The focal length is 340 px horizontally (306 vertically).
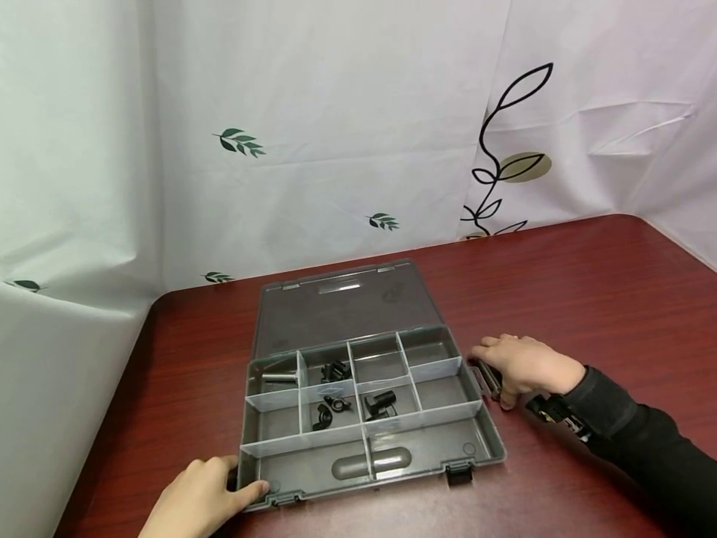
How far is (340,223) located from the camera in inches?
24.84

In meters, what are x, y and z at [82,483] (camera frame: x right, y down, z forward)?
(-0.359, 0.309, 0.446)

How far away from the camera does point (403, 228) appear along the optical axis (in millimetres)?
660

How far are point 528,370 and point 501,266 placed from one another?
333 mm

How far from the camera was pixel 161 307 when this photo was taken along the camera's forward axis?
0.684 meters

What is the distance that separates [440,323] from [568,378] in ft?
0.664

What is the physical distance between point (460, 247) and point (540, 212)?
167 mm

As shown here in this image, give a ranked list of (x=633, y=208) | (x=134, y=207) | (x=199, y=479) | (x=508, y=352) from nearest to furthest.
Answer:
(x=199, y=479)
(x=508, y=352)
(x=134, y=207)
(x=633, y=208)

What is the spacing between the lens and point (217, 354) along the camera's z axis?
58.8 cm

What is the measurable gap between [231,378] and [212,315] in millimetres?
171

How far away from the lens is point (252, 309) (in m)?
0.675

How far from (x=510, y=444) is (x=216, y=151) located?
0.579 meters

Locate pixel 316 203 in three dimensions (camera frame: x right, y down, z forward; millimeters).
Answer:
(-73, -125, 589)

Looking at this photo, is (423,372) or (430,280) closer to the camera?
(423,372)

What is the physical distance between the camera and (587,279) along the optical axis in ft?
1.987

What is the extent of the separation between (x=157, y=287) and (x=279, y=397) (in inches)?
14.79

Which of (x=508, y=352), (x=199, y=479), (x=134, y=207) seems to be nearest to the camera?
(x=199, y=479)

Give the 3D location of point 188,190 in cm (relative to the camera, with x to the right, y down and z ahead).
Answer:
(-26.7, -13.6, 53.8)

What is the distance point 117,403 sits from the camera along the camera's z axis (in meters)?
0.520

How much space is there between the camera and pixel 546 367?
35.8 centimetres

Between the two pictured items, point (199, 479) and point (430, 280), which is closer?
point (199, 479)

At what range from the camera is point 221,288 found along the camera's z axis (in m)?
0.710
